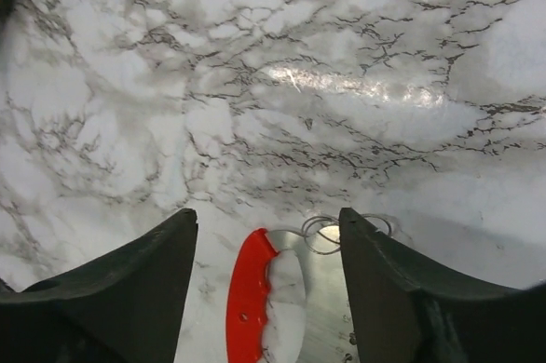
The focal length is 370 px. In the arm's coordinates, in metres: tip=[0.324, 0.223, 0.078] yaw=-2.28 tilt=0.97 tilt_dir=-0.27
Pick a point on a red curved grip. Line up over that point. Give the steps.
Red curved grip: at (248, 289)
Going straight down, the gripper lands at: (331, 200)
Error right in the picture ≈ -0.057 m
Error up in the picture ≈ -0.059 m
Picture right, in the arm's axes = (cos(yaw), sin(yaw)) = (cos(-2.28), sin(-2.28)) = (-0.651, -0.759)
Picture up, in the arm's axes = (-sin(yaw), cos(yaw)) = (0.759, -0.651)
Move = error right × picture right + error up × picture up = -0.057 × (-0.651, -0.759) + (-0.059) × (0.759, -0.651) = (-0.008, 0.082) m
Goal = tip + move = (0.324, 0.223) + (-0.008, 0.082) = (0.316, 0.305) m
Distance to move = √((-0.008)² + 0.082²) = 0.082 m
Lined up before the move (within 0.02 m)? 0.082 ≥ 0.02, so no
